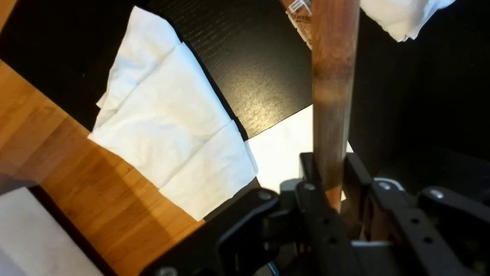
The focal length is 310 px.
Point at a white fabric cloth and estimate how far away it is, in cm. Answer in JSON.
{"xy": [165, 125], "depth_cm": 52.6}
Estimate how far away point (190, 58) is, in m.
0.491
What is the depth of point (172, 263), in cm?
8.7
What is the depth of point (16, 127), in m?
1.551
